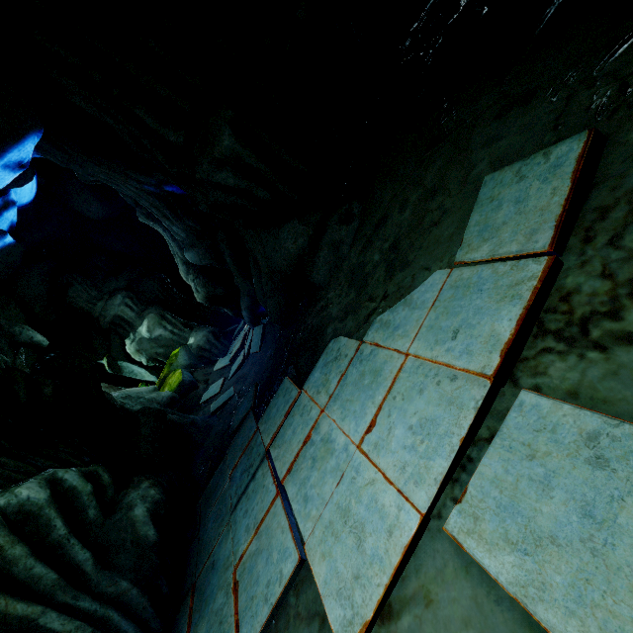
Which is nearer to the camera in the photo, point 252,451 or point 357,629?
point 357,629

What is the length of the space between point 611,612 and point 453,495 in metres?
0.68

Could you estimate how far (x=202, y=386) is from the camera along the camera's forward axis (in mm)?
10367

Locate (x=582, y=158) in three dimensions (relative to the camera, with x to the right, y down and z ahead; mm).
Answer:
(1563, -929, 1863)

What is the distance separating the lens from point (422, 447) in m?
1.88

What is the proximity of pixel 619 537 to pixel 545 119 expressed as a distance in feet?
8.88

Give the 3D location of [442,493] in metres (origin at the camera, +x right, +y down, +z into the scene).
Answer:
(0.66, 0.93, 1.66)

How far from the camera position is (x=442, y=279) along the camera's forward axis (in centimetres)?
259

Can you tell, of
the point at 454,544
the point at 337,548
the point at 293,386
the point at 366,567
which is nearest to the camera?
the point at 454,544

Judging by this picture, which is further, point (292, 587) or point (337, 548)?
point (292, 587)

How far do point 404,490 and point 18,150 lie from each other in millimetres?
7782

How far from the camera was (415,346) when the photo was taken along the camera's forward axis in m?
2.41

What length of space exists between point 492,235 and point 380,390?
1.41 m

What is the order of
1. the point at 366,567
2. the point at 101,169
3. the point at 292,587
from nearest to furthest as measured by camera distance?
the point at 366,567 → the point at 292,587 → the point at 101,169

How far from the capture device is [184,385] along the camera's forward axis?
1005 centimetres

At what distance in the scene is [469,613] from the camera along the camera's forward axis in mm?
1286

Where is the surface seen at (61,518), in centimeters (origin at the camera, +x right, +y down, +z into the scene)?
(-242, 192, 301)

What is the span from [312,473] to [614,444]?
2124 millimetres

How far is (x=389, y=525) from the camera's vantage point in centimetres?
176

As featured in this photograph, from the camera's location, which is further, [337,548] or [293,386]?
[293,386]

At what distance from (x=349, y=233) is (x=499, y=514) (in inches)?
154

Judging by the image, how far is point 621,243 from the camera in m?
1.62

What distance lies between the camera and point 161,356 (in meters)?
12.5
